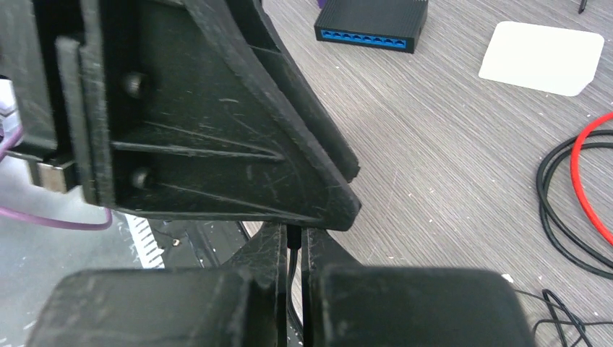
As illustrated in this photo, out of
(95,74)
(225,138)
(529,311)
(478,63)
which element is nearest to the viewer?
(95,74)

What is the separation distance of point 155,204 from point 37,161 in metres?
0.032

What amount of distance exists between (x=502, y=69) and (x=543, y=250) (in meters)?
0.198

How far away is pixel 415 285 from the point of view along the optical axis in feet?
0.109

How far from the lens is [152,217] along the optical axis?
3.92 inches

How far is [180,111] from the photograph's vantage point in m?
0.091

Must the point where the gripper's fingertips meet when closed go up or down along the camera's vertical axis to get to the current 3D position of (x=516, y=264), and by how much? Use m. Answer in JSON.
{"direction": "down", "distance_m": 0.063}

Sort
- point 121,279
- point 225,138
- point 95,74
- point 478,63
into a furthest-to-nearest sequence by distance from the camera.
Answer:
point 478,63 → point 225,138 → point 95,74 → point 121,279

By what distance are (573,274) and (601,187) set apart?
0.299 feet

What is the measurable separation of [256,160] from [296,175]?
1.3 cm

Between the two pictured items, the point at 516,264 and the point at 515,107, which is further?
the point at 515,107

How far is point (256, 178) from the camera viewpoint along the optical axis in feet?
0.334

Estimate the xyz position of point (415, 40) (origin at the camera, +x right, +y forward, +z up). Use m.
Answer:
(0.141, 0.389, 0.172)

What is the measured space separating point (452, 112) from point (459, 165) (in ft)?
0.222

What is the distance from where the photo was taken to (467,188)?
32.7 centimetres

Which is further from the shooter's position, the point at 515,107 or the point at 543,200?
the point at 515,107

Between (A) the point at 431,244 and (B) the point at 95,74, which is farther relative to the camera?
(A) the point at 431,244

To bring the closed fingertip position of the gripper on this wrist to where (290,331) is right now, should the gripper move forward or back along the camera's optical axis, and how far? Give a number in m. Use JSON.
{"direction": "forward", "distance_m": 0.160}

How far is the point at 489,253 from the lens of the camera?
0.299 metres

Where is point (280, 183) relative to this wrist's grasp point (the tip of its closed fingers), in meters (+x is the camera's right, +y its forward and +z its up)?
(-0.004, -0.047, 0.016)

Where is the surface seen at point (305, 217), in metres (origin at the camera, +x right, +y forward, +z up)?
(0.001, 0.109, -0.014)

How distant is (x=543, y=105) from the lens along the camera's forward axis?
0.340m

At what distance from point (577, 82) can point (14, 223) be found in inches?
29.31

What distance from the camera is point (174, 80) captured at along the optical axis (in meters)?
0.086

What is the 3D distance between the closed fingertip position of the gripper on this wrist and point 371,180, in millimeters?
222

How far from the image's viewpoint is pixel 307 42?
459 mm

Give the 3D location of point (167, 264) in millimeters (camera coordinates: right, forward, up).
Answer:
(-161, 371, -104)
